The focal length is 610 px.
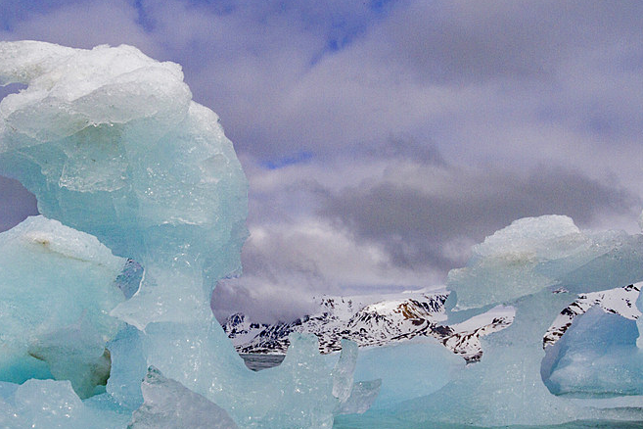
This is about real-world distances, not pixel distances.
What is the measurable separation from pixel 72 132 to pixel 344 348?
11.5 feet

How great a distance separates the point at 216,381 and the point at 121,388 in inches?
47.7

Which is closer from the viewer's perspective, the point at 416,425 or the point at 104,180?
the point at 104,180

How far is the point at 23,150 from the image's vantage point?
5.70 meters

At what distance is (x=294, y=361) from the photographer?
608 cm

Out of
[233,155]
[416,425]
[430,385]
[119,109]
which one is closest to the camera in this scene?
[119,109]

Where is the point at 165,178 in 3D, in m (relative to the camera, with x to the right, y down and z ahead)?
(-1.56, -0.36, 6.01)

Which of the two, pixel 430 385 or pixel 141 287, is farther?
pixel 430 385

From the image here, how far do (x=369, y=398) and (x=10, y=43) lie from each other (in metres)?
5.95

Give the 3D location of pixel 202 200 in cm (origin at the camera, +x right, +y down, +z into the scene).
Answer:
(-120, -14, 605)

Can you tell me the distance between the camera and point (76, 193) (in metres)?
5.86

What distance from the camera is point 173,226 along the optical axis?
5.99 metres

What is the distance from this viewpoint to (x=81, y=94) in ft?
17.7

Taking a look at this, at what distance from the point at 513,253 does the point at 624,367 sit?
499cm

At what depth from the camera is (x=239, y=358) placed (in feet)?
21.7

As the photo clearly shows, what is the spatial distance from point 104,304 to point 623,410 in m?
8.44

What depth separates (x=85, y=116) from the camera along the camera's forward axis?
213 inches

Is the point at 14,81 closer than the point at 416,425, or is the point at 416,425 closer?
the point at 14,81

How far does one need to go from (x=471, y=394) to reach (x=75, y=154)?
650cm

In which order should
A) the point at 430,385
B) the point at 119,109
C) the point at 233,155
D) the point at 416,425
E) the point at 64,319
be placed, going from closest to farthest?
the point at 119,109
the point at 233,155
the point at 416,425
the point at 64,319
the point at 430,385

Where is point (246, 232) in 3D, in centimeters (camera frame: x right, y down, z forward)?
(-88, 21, 701)

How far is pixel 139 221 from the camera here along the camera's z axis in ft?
20.0

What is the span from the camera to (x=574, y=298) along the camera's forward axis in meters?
9.55
